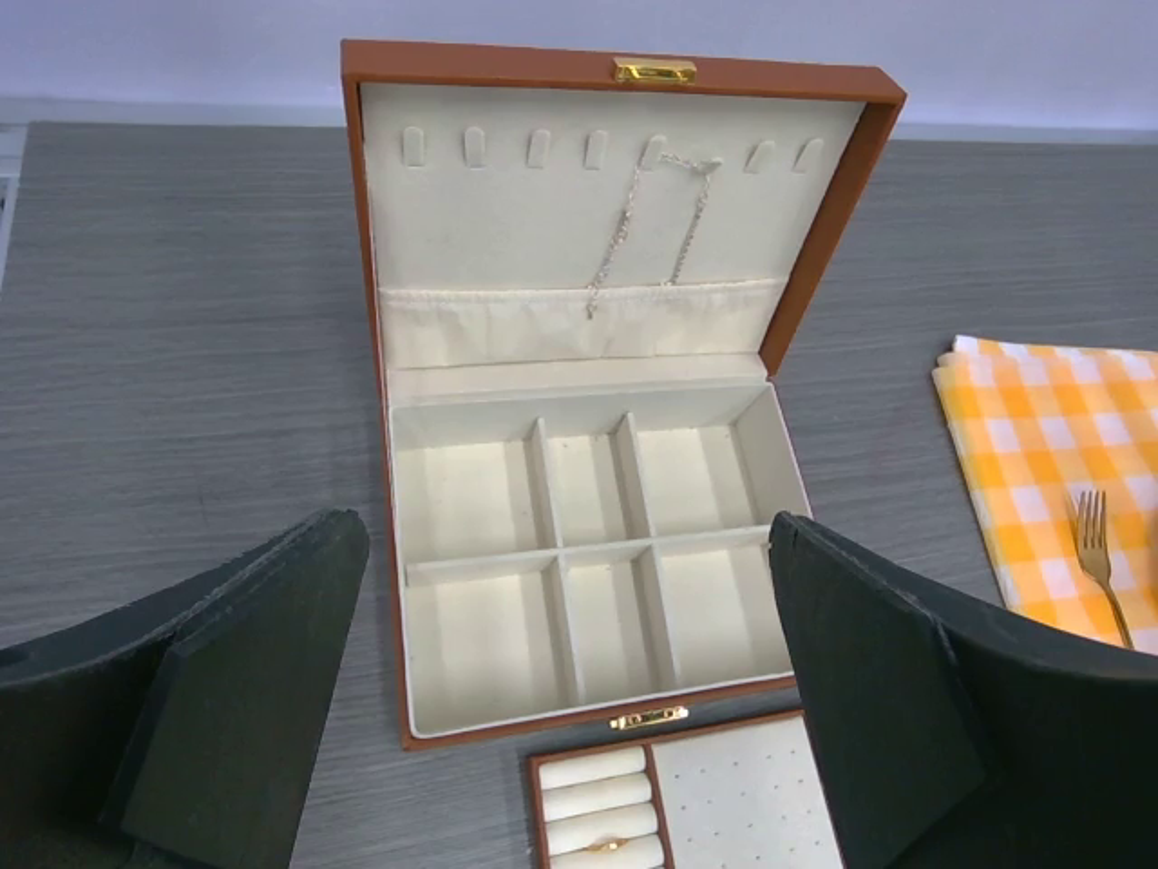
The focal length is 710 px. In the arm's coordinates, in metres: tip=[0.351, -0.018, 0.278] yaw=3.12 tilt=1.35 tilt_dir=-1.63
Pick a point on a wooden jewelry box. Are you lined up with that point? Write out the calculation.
Wooden jewelry box: pixel (601, 234)
Going straight down, the gripper lands at: (486, 689)
Gap right in the picture ≈ 0.036 m
Gap up in the picture ≈ 0.191 m
Picture right, in the arm's axes = (cos(yaw), sin(yaw)) = (cos(3.12), sin(3.12)) = (-1.000, 0.022)
Picture up, in the arm's axes = (-sin(yaw), cos(yaw)) = (-0.022, -1.000)
Move = gap right · picture right + gap up · picture up = 0.036 · (-1.000, 0.022) + 0.191 · (-0.022, -1.000) = (-0.040, -0.190) m
Goal = tip + move = (0.351, -0.018) + (-0.040, -0.190) = (0.311, -0.208) m
Length of the move = √((-0.040)² + (-0.190)²) = 0.194 m
Lined up (within 0.02 m)? 0.194 ≥ 0.02, so no
